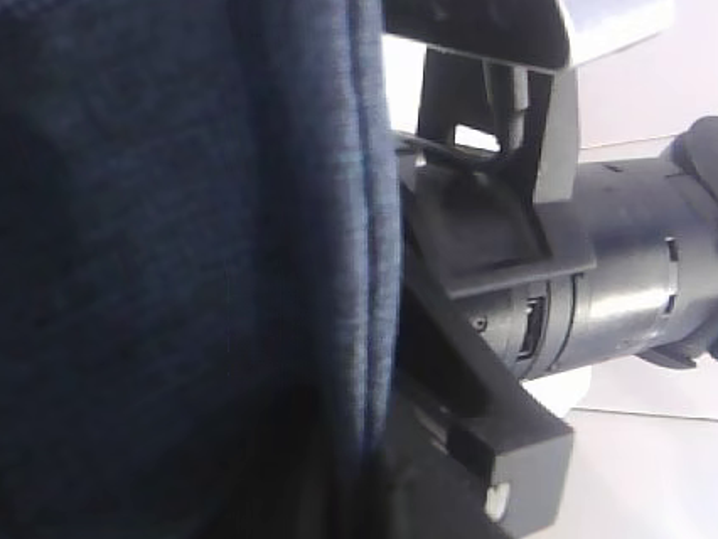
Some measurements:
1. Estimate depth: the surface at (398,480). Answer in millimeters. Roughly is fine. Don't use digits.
Ninety-one millimetres.
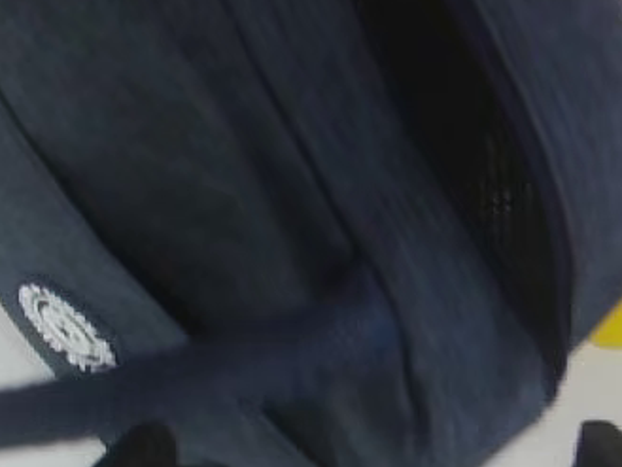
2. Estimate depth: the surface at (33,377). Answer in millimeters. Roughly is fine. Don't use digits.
Three hundred eleven millimetres.
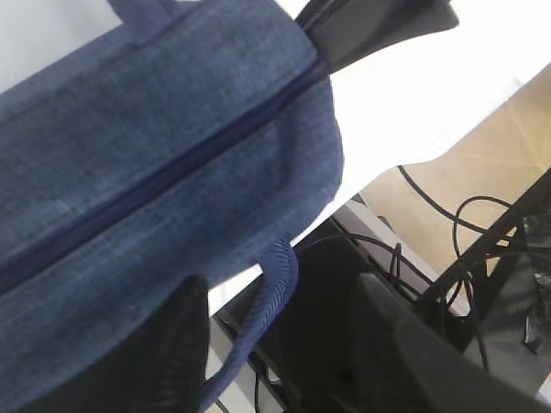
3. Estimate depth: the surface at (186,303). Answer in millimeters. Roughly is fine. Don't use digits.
One hundred millimetres.
